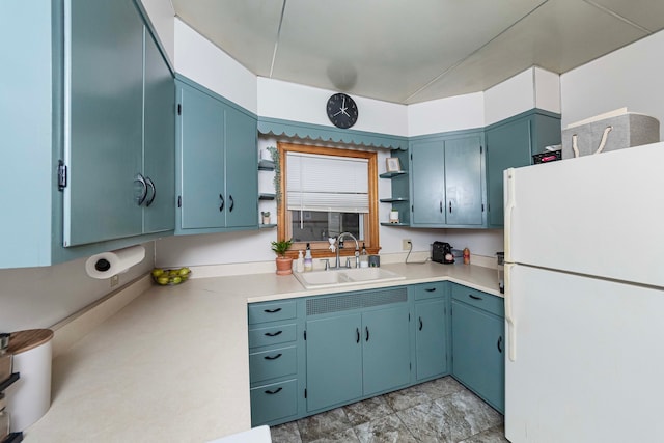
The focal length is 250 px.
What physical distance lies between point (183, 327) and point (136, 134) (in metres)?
0.84

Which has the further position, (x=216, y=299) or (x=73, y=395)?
(x=216, y=299)

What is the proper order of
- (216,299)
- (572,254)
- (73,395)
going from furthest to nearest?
(216,299) > (572,254) > (73,395)

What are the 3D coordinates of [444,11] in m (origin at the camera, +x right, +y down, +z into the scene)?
(0.61, -1.14, 1.33)

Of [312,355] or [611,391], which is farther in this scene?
[312,355]

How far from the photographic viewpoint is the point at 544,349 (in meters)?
1.27

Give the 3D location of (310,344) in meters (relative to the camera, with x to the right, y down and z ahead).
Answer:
(-0.15, 0.85, 1.70)

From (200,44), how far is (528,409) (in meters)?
2.84

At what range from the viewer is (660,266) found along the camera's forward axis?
89 cm

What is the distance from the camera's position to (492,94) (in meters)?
2.10

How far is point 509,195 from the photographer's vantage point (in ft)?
4.72

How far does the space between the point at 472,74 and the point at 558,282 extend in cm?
163

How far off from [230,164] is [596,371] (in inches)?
86.6

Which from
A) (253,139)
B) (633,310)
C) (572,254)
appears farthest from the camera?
(253,139)

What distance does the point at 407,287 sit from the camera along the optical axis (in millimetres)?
1956

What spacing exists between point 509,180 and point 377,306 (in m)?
1.21

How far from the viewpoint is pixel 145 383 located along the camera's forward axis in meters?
0.74

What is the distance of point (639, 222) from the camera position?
938mm

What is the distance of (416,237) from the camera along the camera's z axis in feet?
8.96

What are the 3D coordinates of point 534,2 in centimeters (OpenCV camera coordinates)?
(105, -113, 127)

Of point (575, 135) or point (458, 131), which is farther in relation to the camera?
point (458, 131)

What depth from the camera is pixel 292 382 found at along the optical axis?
1.65 meters

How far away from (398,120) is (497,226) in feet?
4.25
